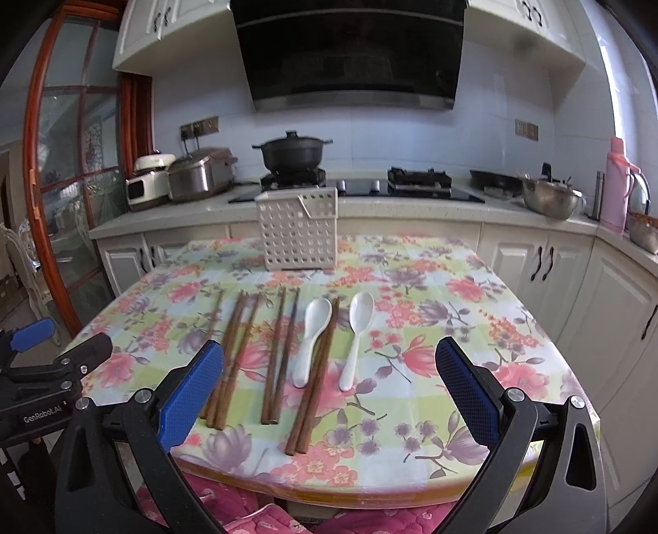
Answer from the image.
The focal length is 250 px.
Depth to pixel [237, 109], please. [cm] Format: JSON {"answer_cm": 102.5}
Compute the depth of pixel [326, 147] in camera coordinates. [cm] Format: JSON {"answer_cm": 109.7}
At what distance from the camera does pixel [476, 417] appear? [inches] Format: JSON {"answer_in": 2.6}
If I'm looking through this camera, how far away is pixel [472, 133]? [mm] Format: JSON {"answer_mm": 977}
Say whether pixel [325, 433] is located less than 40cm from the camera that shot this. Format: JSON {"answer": true}
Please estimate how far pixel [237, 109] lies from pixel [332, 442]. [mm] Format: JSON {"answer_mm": 1361}
